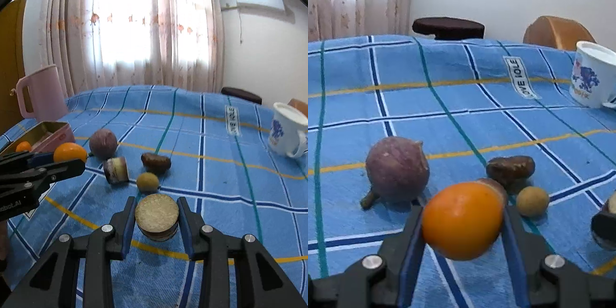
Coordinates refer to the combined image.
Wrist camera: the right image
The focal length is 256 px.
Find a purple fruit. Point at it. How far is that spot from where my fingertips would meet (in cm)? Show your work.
Where the fingertips would meet: pixel (463, 215), depth ≈ 13.1 cm
Purple fruit: pixel (396, 171), depth ≈ 16.7 cm
Ahead = object depth − fingertip depth = 16.7 − 13.1 = 3.6 cm
Right of the fingertips ≈ -4.5 cm
Down from the fingertips ≈ -2.0 cm
Total distance = √(ahead² + right² + down²) = √(3.6² + (-4.5)² + (-2.0)²) = 6.1 cm
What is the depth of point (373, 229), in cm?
16.9
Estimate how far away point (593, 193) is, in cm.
22.1
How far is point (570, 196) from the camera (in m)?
0.22
